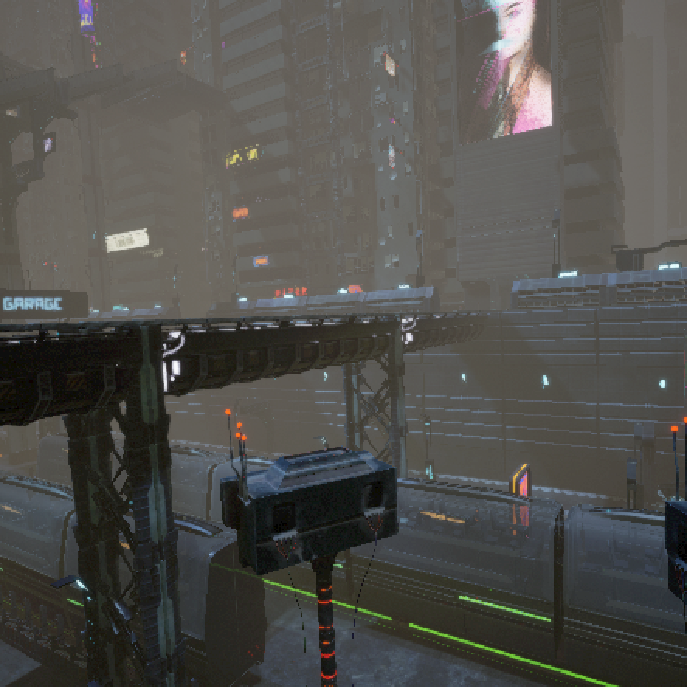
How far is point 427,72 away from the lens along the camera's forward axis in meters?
56.8

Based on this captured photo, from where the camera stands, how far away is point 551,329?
3194 cm

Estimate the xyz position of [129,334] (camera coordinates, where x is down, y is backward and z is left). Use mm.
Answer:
(-198, -11426, 4797)

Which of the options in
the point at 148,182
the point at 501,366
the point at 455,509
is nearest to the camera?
the point at 455,509

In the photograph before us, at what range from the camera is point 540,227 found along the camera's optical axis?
42.3 m

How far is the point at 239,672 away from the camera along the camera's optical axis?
1672 centimetres

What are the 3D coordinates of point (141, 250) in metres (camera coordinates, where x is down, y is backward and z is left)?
(-13.41, -73.56, 29.02)

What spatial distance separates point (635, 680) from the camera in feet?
49.6

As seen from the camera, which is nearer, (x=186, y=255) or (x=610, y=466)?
(x=610, y=466)

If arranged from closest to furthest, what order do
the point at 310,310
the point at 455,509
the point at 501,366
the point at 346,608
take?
the point at 346,608 → the point at 455,509 → the point at 501,366 → the point at 310,310

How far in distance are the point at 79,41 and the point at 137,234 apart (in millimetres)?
23647

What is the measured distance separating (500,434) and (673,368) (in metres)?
11.4

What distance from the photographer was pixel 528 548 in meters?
18.0

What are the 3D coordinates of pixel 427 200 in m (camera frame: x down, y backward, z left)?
(-15.07, -52.53, -9.00)

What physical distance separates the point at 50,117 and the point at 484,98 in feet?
159

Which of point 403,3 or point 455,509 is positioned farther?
point 403,3

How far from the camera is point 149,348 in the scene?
490 inches

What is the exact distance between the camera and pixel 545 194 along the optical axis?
41944 mm

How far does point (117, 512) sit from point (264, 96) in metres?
53.5

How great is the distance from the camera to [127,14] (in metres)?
72.5

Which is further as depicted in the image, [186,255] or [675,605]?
[186,255]

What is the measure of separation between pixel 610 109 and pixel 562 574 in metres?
58.7

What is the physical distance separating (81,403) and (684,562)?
1123 centimetres
